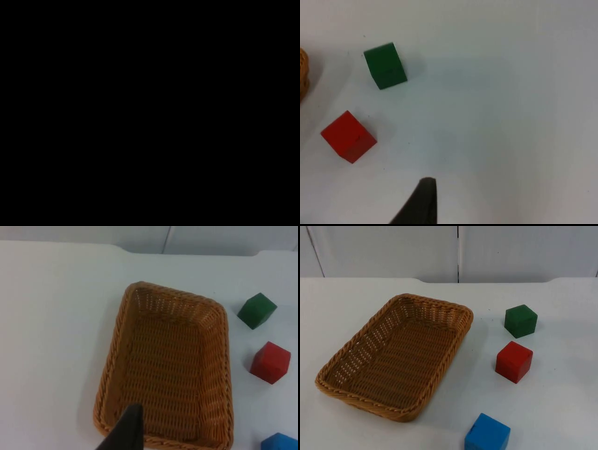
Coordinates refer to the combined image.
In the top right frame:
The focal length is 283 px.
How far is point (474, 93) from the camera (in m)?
0.471
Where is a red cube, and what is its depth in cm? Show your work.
Pixel: (347, 136)
Edge pixels: (334, 121), (363, 154)
Size in the image = √((363 − 334)² + (154 − 121)²) = 44 px
Actual size ≈ 6.5 cm
Distance = focal length × actual size / size in the image = 283 × 6.5 / 44 = 41.8 cm
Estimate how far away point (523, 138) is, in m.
0.436
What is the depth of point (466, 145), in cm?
43.6
